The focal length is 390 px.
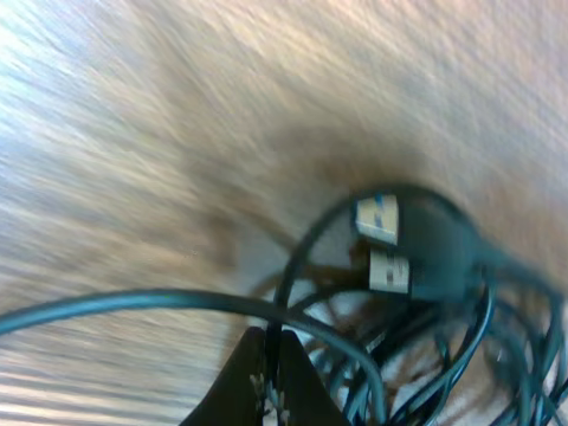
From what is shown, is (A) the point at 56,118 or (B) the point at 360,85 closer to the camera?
(A) the point at 56,118

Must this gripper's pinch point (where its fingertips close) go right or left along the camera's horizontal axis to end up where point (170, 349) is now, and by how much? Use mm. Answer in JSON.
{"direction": "left", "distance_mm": 28}

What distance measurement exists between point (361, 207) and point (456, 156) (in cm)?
3.7

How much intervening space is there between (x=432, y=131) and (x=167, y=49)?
0.08 m

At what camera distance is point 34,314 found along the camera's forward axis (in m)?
0.09

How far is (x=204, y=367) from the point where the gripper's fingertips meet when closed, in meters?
0.03

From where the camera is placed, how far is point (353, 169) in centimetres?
11.1

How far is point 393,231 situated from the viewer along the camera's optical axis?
0.400 ft

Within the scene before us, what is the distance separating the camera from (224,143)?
9.5 cm

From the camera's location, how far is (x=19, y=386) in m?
0.09

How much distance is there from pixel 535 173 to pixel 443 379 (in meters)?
0.09

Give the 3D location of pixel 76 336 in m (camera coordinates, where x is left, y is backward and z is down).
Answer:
(0.053, -0.095, 0.031)

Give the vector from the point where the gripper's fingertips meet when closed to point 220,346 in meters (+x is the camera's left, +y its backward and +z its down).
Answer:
(0.015, -0.017, 0.005)

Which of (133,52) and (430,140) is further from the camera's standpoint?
(430,140)

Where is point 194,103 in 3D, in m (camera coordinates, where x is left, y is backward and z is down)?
(0.021, -0.089, -0.026)

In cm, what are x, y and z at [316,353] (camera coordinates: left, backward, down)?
(-1.1, -12.7, 4.6)

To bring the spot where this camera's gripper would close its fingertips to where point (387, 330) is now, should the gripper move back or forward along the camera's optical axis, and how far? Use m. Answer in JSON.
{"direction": "forward", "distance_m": 0.040}

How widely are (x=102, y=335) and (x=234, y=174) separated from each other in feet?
0.18

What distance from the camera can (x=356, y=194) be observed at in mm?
114

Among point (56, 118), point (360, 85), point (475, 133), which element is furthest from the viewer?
point (475, 133)

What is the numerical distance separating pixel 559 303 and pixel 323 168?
13.9 centimetres

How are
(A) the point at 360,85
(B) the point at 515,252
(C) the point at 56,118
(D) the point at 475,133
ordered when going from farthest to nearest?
(B) the point at 515,252 > (D) the point at 475,133 > (A) the point at 360,85 > (C) the point at 56,118

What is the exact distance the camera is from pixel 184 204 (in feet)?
0.31

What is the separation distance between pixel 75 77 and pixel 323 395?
0.257 feet

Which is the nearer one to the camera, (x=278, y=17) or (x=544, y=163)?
(x=278, y=17)

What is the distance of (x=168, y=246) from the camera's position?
3.83 inches

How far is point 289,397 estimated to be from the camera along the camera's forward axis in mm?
62
